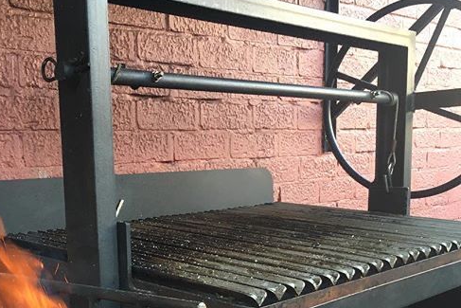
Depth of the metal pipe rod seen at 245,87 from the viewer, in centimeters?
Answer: Approximately 194.1 cm
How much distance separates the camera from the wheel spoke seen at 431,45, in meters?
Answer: Approximately 2.409 m
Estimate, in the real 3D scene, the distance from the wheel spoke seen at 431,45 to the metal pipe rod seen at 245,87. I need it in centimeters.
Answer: Approximately 67.9 cm
